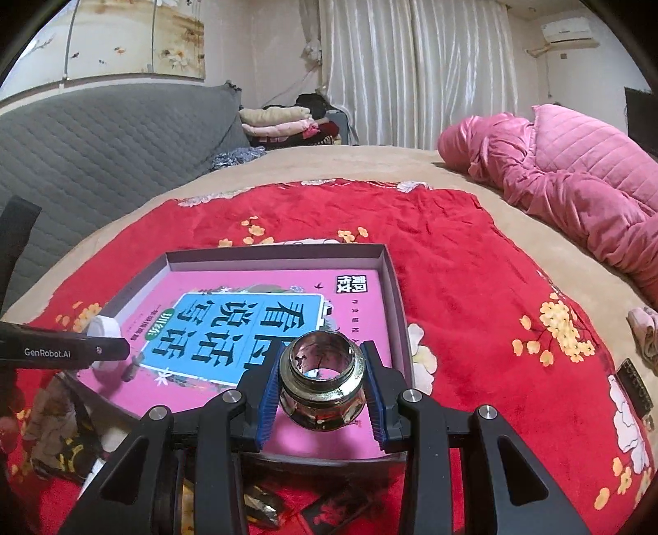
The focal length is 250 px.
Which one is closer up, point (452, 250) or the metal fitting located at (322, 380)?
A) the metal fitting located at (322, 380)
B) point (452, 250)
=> A
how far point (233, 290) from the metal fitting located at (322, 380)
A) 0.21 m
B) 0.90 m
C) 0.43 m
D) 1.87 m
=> A
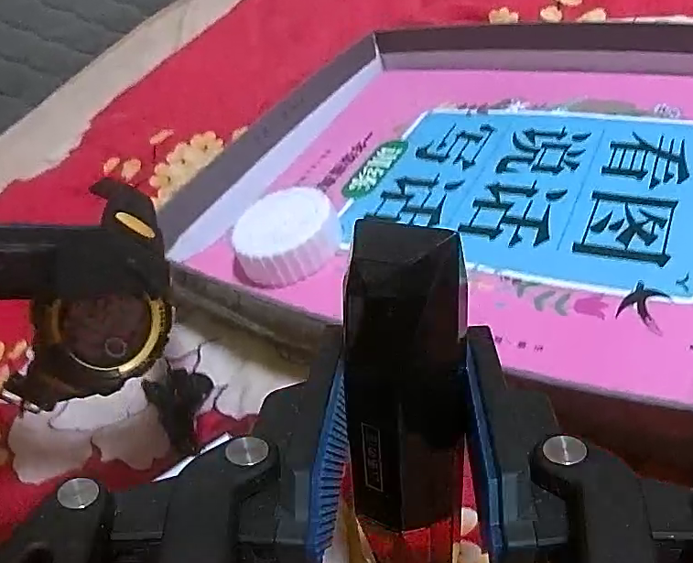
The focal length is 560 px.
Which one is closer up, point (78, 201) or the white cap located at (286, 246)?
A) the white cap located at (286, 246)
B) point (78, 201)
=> A
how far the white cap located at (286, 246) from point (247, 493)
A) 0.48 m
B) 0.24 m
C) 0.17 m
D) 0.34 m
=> C
